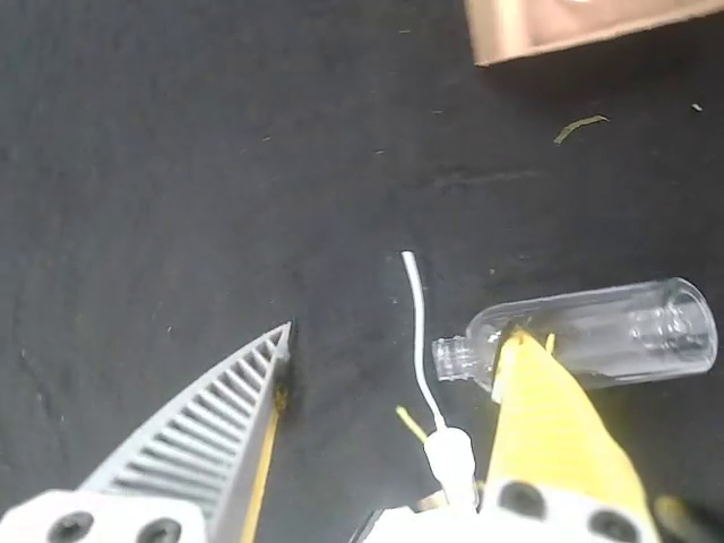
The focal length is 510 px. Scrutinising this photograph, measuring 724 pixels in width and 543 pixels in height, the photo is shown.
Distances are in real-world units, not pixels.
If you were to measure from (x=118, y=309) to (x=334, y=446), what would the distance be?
130mm

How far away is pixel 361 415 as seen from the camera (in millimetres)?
264

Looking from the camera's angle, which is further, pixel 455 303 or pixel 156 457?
pixel 455 303

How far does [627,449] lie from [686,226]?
116 millimetres

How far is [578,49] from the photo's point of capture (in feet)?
0.685

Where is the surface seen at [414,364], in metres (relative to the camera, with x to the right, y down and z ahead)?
(0.032, 0.049, 0.253)

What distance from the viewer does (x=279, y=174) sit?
9.11 inches

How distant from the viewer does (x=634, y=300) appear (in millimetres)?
224

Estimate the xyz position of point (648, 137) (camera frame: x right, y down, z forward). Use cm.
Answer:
(12.5, -5.4, 21.6)

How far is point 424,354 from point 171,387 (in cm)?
13.1

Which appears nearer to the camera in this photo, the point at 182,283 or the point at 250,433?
the point at 250,433

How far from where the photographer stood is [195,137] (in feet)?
0.752

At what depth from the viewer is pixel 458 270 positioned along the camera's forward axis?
23.8cm

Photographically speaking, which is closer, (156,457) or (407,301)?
(156,457)

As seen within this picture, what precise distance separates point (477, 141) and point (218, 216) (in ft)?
0.397

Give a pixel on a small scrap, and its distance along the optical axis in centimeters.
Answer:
[577,125], 21.7 centimeters

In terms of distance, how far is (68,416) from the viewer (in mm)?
274

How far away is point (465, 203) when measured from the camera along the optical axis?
22.9 centimetres
